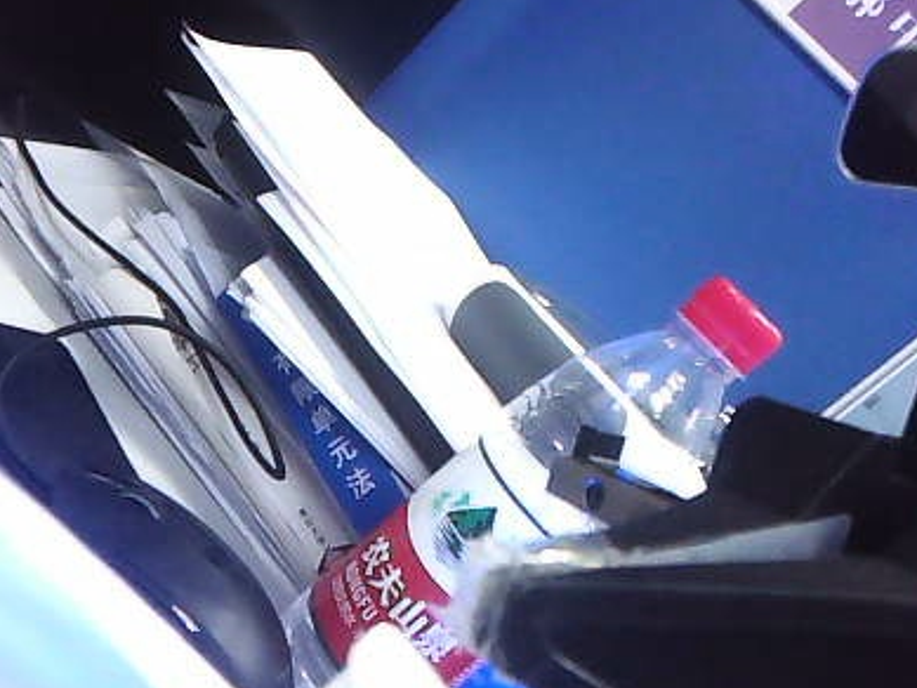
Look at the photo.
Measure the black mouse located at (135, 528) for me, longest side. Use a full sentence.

The length of the black mouse located at (135, 528) is about 4.0 inches.

